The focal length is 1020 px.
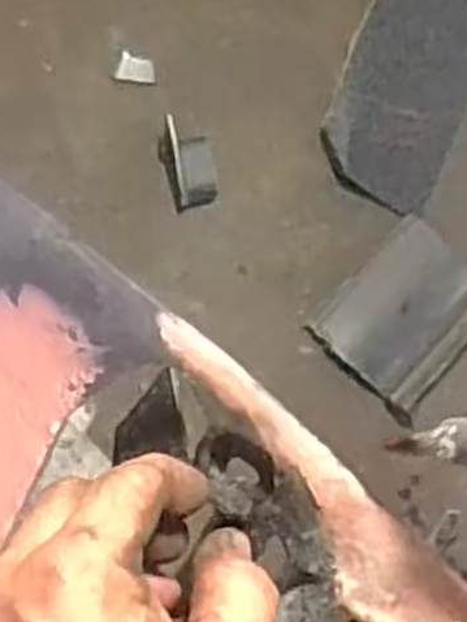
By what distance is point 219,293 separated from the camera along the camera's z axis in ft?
1.68

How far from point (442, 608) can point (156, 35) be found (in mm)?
337

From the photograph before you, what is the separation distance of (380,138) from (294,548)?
0.27 m

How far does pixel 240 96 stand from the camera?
532 mm

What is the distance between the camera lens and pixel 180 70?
1.728ft

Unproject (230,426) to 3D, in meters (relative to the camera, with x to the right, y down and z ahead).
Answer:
(-0.001, 0.036, 0.322)

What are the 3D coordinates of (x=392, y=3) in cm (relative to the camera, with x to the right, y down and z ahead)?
(7.6, -15.0, 54.1)

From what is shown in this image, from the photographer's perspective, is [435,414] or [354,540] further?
[435,414]

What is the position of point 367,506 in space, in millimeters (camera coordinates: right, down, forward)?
(39, 58, 303)

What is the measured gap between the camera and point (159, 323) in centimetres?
32.2

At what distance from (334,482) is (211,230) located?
233 millimetres

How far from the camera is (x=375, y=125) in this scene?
1.738 feet

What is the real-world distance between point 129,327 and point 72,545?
8.9 centimetres

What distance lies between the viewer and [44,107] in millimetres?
508

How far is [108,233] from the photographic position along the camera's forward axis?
0.50 meters

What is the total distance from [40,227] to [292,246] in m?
0.21

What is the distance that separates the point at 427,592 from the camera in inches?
11.53

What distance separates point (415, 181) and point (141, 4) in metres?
0.16

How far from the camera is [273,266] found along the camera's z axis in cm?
52.2

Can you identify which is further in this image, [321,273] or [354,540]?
[321,273]
